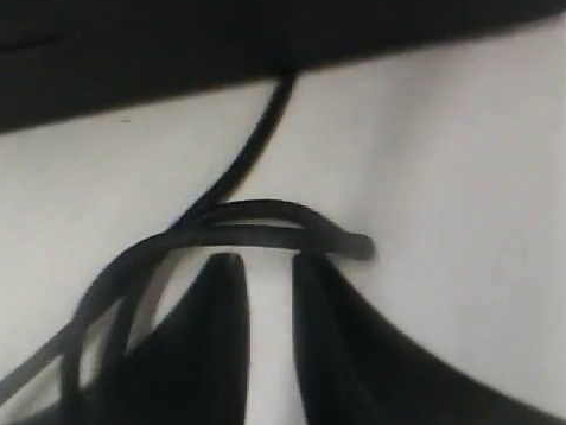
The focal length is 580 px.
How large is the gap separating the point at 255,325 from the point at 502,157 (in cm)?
11.2

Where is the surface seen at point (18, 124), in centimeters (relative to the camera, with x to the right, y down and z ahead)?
(-11.8, -3.9, 25.6)

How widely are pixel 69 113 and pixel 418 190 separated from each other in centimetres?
15.2

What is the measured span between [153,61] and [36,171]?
78 mm

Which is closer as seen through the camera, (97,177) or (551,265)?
(551,265)

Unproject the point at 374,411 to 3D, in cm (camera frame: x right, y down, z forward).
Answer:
(0.9, 2.1, 6.3)

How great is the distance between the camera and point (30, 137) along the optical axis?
26.2 centimetres

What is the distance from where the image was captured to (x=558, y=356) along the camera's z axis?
0.20m

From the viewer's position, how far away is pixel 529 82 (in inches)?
9.16

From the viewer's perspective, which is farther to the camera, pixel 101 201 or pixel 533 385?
pixel 101 201

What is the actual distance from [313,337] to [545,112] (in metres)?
0.17

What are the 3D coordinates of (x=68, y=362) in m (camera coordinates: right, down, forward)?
(-0.079, 0.055, 0.218)

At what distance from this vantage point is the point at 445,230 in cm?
21.8

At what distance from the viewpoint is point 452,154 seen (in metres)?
0.23

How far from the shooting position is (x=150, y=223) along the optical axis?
0.24 m

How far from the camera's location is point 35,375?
22.4 cm

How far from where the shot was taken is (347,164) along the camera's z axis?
0.764ft

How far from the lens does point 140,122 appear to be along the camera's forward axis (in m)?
0.26

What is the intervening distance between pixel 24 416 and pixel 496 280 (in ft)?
0.58

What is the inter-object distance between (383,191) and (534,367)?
3.02 inches
